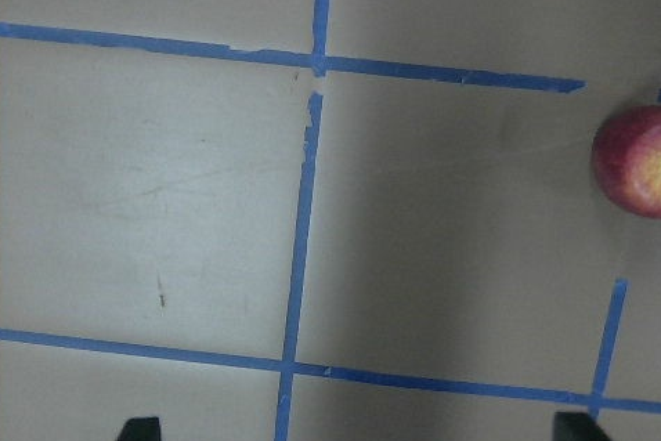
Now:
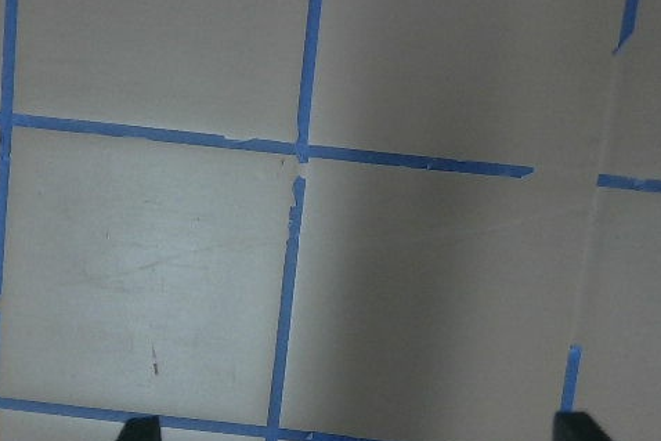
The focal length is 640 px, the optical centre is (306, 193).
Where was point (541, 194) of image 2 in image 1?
[592, 111]
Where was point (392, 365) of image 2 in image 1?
[416, 299]
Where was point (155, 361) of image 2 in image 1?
[162, 292]
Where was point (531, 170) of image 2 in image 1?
[583, 84]
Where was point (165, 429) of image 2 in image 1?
[175, 364]
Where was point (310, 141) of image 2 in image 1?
[327, 52]
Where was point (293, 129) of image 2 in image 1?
[309, 38]
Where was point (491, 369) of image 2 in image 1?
[525, 304]
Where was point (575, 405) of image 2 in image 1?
[618, 343]
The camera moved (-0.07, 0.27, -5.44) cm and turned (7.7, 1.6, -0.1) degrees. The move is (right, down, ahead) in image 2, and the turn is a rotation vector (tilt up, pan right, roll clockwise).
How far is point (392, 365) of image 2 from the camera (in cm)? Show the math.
Match in image 1: (416, 299)
Lens distortion: small
Without the rotation = (416, 299) rotated by (-7.7, -1.6, 0.1) degrees = (401, 389)
Disparity in y = 389 − 365 = 24 px
Pixels from centre = 389 − 193 = 196 px
Depth = (focal length × move down − pixels from centre × move ahead) ÷ disparity = (640 × 0.27 − 196 × (-5.44)) ÷ 24 = (172.8 − (-1066.24)) ÷ 24 = 1239.04 ÷ 24 = 51.6 cm
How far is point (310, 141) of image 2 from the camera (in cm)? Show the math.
Match in image 1: (327, 52)
Lens distortion: small
Without the rotation = (327, 52) rotated by (-7.7, -1.6, 0.1) degrees = (309, 140)
Disparity in x = 309 − 310 = -1 px, too small to triangulate
Estimated depth ≈ 50.8 cm
